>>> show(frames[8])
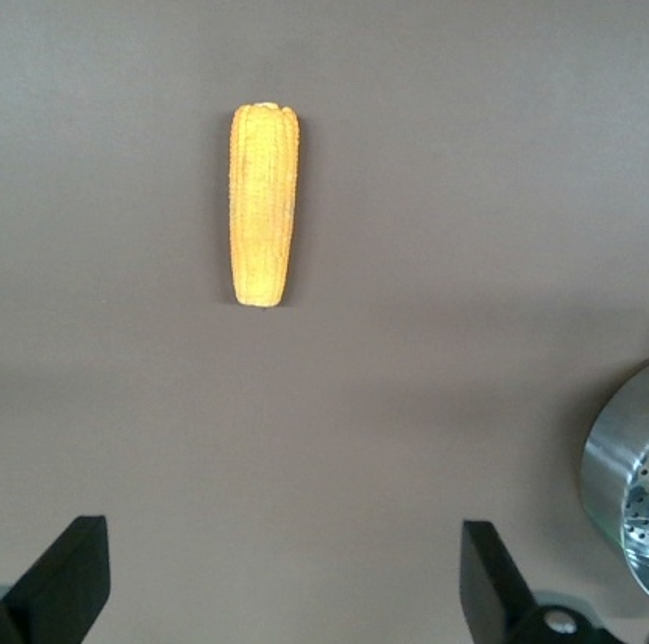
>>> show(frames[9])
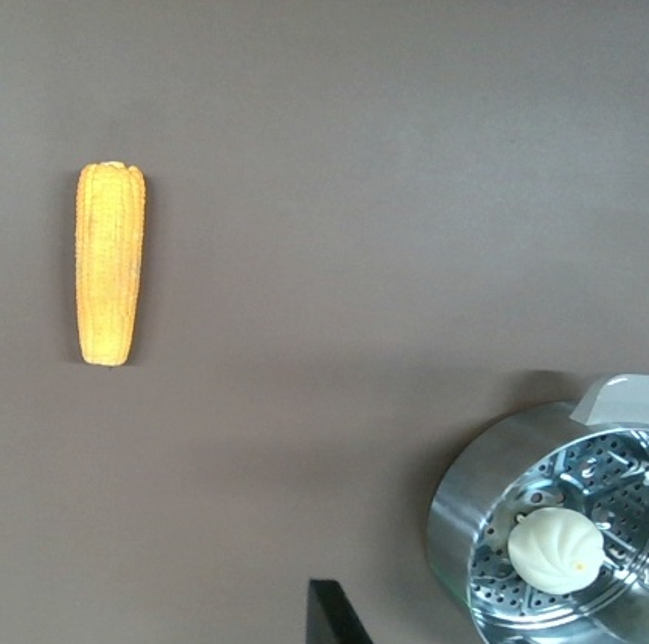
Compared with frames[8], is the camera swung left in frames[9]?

no

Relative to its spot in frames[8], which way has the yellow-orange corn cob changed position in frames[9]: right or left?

left

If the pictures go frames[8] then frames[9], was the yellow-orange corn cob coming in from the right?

yes

